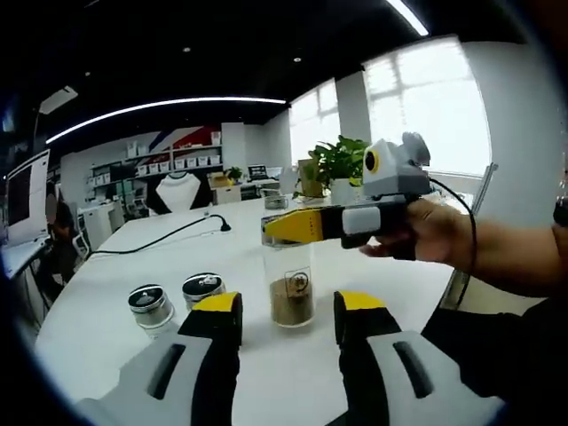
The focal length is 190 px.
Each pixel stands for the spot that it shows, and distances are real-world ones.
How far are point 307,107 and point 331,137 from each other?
1011mm

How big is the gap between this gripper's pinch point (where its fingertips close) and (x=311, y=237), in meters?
0.058

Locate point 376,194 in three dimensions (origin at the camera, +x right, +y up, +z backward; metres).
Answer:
(0.099, 0.019, -0.195)

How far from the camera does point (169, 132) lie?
399.0cm

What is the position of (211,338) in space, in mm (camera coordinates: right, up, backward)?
(-33, -54, -60)

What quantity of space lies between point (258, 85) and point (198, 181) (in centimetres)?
321.8

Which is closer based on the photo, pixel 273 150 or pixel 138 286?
pixel 138 286

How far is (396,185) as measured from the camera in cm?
16.5

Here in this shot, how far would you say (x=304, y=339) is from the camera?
0.572 feet

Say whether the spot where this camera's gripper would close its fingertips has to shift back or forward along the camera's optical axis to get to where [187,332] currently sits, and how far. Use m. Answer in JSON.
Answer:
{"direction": "back", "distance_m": 0.064}

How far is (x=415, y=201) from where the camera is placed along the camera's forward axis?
16.2cm

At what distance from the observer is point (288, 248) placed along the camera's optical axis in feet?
0.555

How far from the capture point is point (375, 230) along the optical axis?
0.166 metres

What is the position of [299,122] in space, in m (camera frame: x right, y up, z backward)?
(0.223, 1.979, -3.849)

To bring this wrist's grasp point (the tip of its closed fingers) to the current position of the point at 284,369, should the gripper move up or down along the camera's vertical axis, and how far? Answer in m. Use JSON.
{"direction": "down", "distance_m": 0.104}

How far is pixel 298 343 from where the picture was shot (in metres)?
0.169

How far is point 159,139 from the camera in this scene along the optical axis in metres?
3.872

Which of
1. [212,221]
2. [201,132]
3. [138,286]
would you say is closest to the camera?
[138,286]

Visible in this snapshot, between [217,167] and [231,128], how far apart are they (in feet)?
3.992

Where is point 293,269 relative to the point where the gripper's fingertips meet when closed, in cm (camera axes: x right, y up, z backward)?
(0.6, -0.4, -4.5)

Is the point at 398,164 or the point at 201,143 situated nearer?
the point at 398,164

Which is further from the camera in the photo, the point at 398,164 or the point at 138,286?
the point at 138,286

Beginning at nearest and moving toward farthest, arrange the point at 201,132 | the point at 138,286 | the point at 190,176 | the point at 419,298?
1. the point at 419,298
2. the point at 138,286
3. the point at 190,176
4. the point at 201,132

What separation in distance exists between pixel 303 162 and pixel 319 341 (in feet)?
3.616

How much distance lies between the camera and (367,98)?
2.190 meters

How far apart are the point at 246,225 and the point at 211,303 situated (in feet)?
1.850

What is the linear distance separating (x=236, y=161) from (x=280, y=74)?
270.8cm
